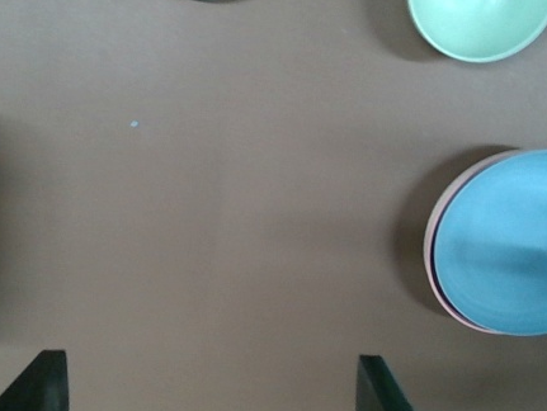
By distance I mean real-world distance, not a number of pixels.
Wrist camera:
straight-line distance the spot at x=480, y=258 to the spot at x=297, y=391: 261 mm
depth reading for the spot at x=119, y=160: 517 mm
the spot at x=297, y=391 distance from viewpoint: 596 mm
